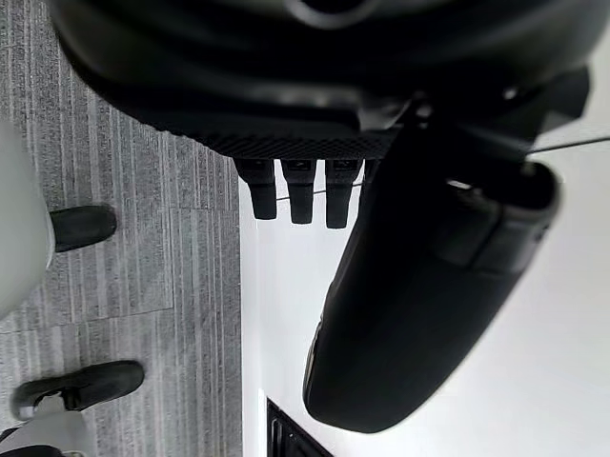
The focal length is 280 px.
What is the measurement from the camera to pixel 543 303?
0.229 metres

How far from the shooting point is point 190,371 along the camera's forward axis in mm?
635

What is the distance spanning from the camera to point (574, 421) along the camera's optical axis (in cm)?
21.4

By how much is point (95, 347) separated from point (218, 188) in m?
0.394

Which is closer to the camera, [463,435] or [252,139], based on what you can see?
[252,139]

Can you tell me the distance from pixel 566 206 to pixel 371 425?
0.780ft

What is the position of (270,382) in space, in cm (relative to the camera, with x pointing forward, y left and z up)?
(60.3, 10.2, -29.8)

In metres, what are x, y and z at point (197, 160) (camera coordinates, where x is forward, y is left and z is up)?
(0.628, 0.266, 0.180)

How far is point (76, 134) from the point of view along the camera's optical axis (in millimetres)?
498

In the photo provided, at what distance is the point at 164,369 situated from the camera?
604 millimetres

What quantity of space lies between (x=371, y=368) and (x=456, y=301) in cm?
2.2

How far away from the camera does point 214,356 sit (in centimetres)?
66.7

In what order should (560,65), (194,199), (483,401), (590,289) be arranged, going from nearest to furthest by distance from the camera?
(560,65), (590,289), (483,401), (194,199)

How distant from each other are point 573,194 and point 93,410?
77.9 centimetres

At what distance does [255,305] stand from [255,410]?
0.250 metres

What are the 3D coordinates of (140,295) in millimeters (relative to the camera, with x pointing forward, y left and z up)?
(573, 358, -108)

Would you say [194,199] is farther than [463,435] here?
Yes

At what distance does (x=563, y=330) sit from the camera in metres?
0.219

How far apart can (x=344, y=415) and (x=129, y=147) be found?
0.650m

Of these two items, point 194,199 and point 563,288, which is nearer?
point 563,288

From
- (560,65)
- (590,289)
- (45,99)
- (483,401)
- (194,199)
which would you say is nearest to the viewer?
(560,65)

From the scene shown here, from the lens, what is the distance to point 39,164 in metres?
0.464

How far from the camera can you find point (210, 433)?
667 millimetres
